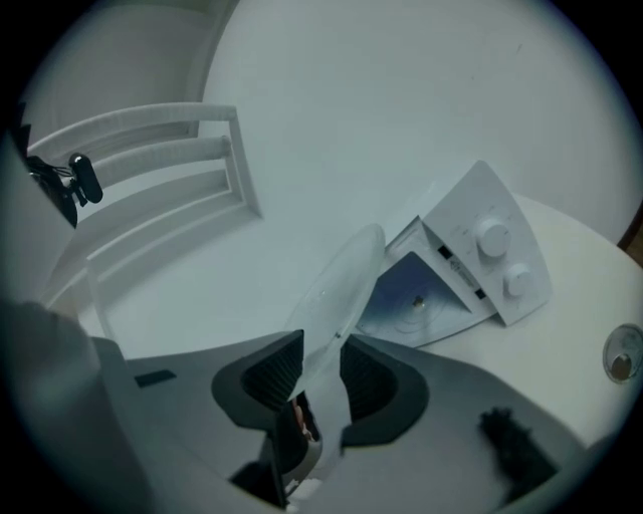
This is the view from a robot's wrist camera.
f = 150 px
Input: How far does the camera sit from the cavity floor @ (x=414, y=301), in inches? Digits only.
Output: 15.4
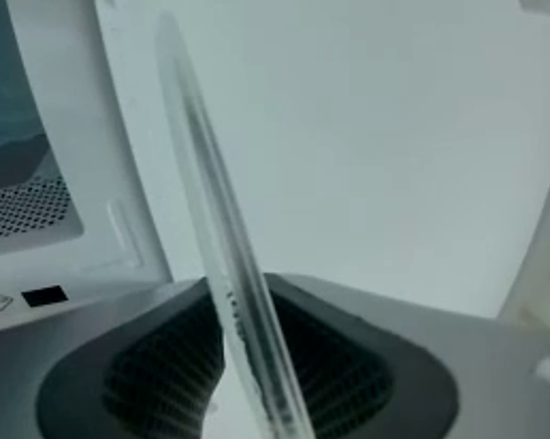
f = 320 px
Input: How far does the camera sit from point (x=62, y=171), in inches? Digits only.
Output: 4.4
